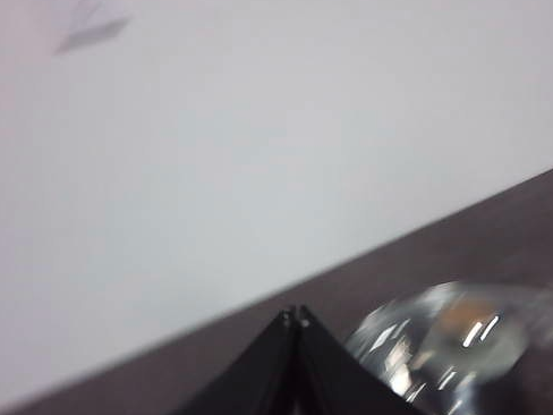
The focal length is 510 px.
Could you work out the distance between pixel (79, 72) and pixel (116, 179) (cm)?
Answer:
around 15.4 centimetres
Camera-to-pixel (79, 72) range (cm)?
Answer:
around 72.0 centimetres
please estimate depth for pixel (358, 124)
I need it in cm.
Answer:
around 85.6 centimetres
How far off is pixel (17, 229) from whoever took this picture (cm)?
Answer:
around 73.3 centimetres
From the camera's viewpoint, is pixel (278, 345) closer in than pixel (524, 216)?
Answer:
yes
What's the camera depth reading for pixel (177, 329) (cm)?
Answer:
around 84.2 centimetres
